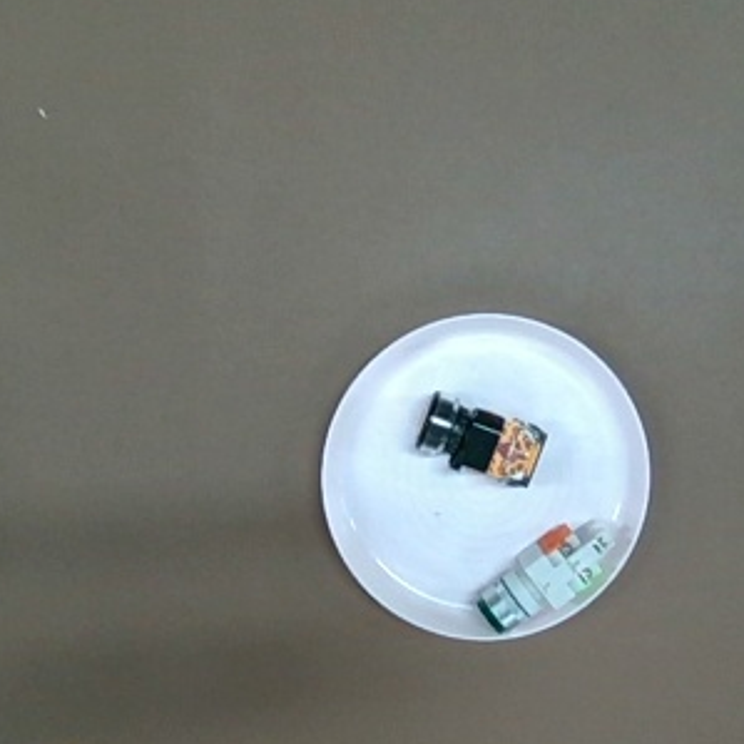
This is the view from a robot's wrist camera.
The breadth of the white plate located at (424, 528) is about 18.4 cm.
